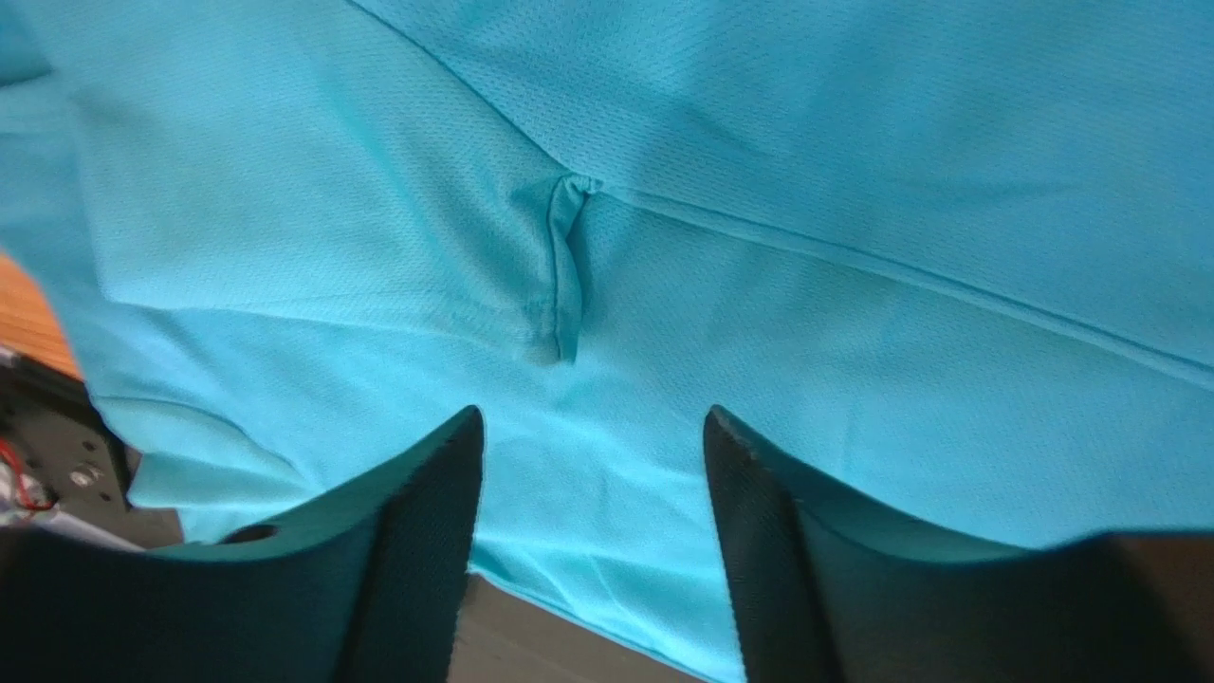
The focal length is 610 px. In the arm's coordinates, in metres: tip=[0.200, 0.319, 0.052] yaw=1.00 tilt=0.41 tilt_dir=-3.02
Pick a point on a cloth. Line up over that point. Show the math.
Cloth: at (857, 200)
Where the gripper would land: (630, 335)
Gap right in the picture ≈ 0.053 m
Gap up in the picture ≈ 0.045 m
Picture right, in the arm's axes = (cos(yaw), sin(yaw)) = (cos(1.00), sin(1.00)) = (0.540, 0.841)
Picture up, in the arm's axes = (-sin(yaw), cos(yaw)) = (-0.841, 0.540)
Move = gap right · picture right + gap up · picture up = 0.053 · (0.540, 0.841) + 0.045 · (-0.841, 0.540) = (-0.009, 0.069) m
Target = tip + move = (0.200, 0.319) + (-0.009, 0.069) = (0.191, 0.388) m
Length of the move = √((-0.009)² + 0.069²) = 0.070 m
Lined up before the move (within 0.02 m)? 0.070 ≥ 0.02, so no
